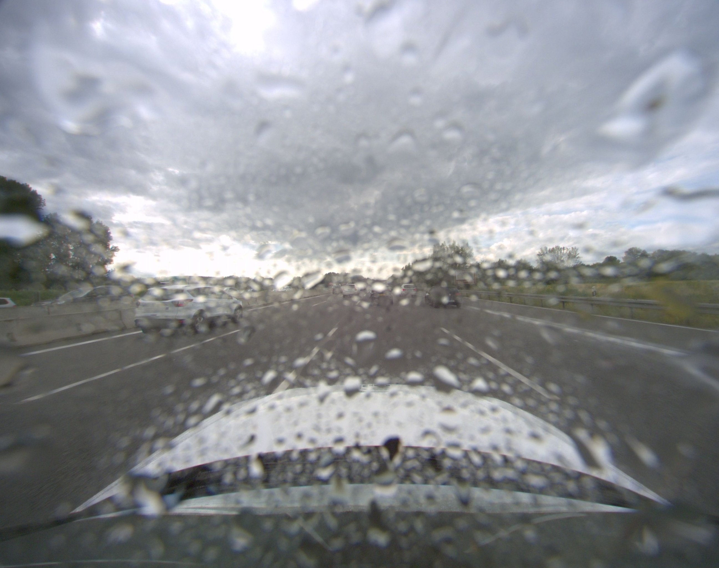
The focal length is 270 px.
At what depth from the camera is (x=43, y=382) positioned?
4.51 m

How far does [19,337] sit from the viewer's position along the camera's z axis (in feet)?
24.3

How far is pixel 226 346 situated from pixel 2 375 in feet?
11.9

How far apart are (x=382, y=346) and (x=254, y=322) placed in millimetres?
6875

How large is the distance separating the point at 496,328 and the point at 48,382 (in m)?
10.6

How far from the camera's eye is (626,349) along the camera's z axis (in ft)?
18.6

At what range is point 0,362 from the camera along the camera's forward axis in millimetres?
5825

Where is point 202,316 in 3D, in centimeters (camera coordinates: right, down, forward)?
(-561, 117, 929)

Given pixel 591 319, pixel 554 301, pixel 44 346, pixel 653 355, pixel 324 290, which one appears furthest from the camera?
pixel 324 290

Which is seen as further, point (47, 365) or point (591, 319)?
point (591, 319)

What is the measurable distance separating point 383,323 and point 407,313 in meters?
3.96

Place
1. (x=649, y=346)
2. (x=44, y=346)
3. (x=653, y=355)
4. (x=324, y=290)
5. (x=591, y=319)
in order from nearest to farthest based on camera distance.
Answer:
(x=653, y=355), (x=649, y=346), (x=44, y=346), (x=591, y=319), (x=324, y=290)

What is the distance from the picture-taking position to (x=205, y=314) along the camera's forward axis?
31.2 ft

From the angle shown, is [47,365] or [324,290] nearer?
[47,365]

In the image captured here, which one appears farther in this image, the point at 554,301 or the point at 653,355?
the point at 554,301

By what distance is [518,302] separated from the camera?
63.1 ft

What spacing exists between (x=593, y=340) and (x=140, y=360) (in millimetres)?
10407

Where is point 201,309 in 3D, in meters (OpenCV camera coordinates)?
(-5.63, 0.94, 9.31)

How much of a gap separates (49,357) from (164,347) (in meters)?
2.26

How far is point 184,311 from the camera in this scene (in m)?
8.44

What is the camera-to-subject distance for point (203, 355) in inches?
238

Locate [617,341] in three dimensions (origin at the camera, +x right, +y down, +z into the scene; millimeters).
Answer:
(6180, 1417, 6569)

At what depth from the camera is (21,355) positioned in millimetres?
6428
